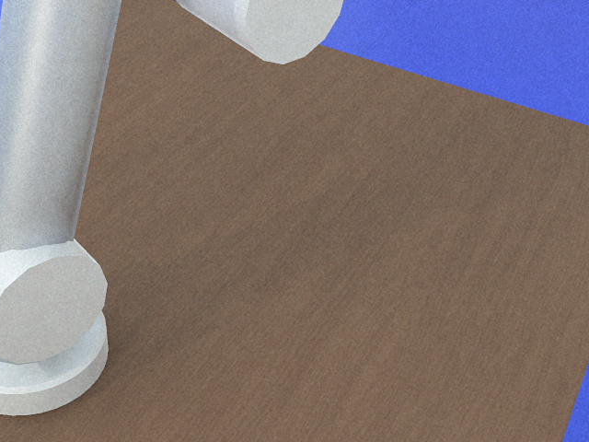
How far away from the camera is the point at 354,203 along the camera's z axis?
3.265 ft

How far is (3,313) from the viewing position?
2.151 ft

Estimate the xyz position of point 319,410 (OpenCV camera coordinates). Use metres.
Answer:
(0.022, 0.163, 0.761)

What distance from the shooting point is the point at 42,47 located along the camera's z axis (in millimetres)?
590

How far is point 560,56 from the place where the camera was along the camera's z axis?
2810mm

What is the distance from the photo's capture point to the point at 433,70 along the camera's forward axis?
2678mm

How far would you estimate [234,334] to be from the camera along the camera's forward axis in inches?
32.40

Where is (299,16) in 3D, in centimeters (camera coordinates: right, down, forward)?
(0.4, -16.0, 68.9)

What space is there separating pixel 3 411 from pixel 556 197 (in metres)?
0.65

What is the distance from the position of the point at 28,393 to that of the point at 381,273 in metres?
0.37

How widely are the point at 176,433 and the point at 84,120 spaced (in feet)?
0.89

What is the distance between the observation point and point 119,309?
837 mm

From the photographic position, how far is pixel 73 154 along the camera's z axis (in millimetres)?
643

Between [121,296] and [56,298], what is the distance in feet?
0.55

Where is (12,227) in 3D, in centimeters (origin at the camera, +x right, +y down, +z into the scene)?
(-21.0, 0.5, 65.5)

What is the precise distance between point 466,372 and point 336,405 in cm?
13.0

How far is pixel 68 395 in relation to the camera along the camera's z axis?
73.7 centimetres
